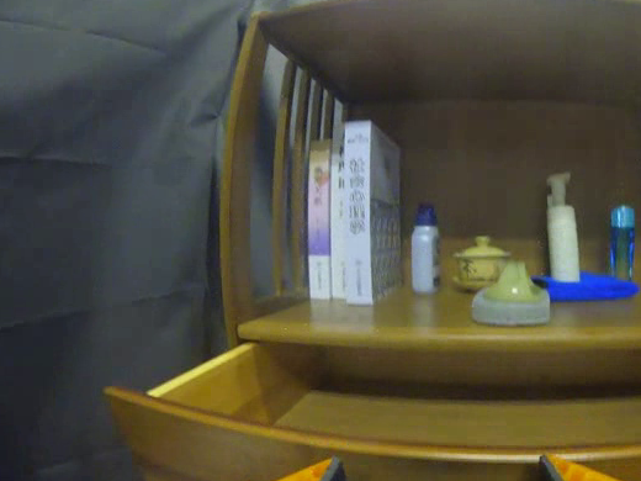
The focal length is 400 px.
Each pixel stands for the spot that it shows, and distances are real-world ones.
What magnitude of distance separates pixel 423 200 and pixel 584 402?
434 millimetres

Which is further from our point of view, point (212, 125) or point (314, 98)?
point (212, 125)

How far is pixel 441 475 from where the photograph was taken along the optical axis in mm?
133

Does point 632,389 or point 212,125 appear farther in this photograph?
point 212,125

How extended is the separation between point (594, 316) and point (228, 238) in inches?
14.35

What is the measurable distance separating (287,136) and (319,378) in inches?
13.38

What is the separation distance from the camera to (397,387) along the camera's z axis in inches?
17.59

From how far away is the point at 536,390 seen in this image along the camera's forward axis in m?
0.39

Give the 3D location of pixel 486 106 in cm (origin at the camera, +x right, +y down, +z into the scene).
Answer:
(26.2, -27.1, 61.4)

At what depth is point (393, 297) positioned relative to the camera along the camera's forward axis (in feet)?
1.64

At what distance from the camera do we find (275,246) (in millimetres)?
474

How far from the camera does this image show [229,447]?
17.7 centimetres

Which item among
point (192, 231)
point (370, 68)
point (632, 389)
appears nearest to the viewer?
point (632, 389)

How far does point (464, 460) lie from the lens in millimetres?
129

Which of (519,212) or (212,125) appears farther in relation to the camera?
(212,125)

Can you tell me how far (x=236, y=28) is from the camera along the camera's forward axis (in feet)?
3.94

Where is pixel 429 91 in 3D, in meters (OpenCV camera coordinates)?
(0.159, -0.283, 0.604)

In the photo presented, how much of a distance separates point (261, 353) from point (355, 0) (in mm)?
413

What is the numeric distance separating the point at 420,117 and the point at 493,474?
645 millimetres

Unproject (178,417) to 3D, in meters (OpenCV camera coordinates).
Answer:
(-0.084, 0.102, 0.190)

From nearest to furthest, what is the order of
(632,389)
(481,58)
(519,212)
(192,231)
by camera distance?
(632,389) < (481,58) < (519,212) < (192,231)

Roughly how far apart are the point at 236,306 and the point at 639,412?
43.7 cm

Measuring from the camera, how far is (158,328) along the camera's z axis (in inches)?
34.13
